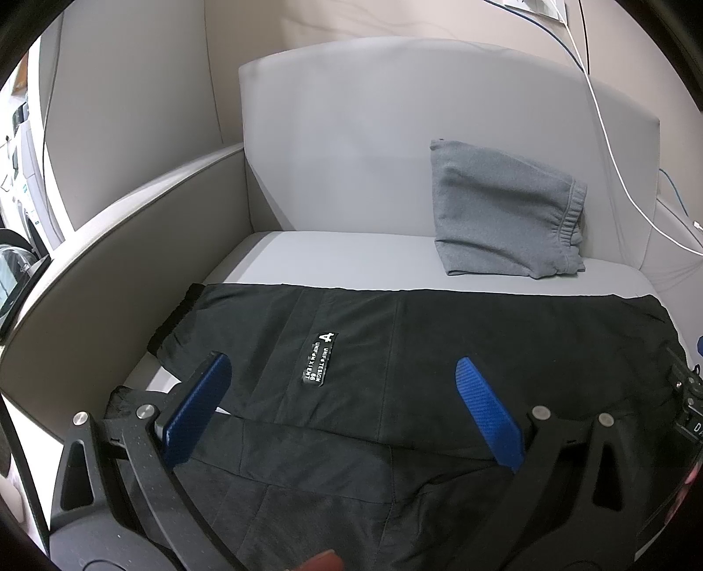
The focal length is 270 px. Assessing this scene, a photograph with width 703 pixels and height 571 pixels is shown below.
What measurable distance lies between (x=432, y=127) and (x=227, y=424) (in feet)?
1.95

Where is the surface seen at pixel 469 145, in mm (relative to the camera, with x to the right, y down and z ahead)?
(237, -263, 436)

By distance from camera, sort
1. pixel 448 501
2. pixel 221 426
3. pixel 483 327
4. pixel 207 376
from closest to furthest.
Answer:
pixel 207 376 < pixel 448 501 < pixel 221 426 < pixel 483 327

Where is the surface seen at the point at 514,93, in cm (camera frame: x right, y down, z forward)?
(31.6, -35.4, 34.2)

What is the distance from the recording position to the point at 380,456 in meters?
0.24

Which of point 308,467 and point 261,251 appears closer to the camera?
point 308,467

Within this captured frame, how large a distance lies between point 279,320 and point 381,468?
271 millimetres

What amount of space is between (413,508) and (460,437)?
0.10m

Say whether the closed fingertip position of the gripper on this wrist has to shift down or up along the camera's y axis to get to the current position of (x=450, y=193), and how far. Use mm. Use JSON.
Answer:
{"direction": "up", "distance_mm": 210}

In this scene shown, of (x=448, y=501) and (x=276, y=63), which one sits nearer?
(x=448, y=501)

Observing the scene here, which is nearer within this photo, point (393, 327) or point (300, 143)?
point (393, 327)

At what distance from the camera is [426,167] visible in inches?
19.41

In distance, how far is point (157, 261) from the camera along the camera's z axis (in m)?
0.39

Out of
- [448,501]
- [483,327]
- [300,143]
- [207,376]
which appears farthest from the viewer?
[300,143]

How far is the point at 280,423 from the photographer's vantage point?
11.17 inches

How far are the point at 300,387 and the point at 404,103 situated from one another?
1.713 ft

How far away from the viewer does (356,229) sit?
2.049 ft

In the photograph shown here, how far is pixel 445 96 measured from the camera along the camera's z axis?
1.315 feet

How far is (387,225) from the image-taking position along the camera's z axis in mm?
596

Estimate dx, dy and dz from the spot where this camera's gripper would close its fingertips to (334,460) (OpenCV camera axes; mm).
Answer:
(-13, 155, 114)

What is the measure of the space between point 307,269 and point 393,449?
0.37 metres

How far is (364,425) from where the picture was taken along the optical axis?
0.28m

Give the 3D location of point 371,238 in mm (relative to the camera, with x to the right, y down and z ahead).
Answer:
(56, -99, 608)

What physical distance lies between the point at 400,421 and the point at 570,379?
263 mm

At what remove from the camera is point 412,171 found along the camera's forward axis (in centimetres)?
50.8

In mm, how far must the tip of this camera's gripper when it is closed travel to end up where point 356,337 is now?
259

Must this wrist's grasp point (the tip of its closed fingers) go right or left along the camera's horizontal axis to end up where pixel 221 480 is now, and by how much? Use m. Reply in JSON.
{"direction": "left", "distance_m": 0.140}
